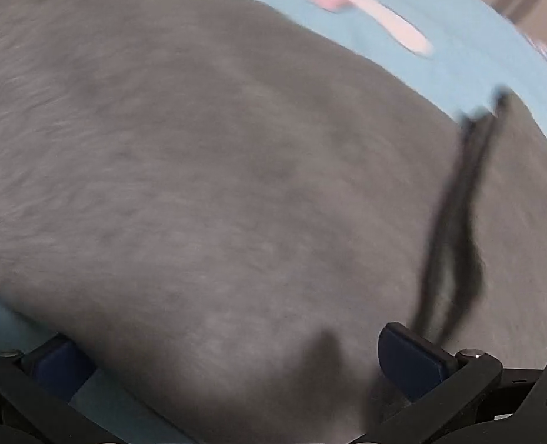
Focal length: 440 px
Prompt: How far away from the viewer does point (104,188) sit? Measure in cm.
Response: 18.4 centimetres

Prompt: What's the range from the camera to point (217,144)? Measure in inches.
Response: 8.5 inches

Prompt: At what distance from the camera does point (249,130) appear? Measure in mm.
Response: 225 millimetres

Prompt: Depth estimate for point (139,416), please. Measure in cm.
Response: 14.6 centimetres

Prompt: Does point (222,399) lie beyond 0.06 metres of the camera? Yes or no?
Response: yes

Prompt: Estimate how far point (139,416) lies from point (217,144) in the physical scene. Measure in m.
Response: 0.133 metres

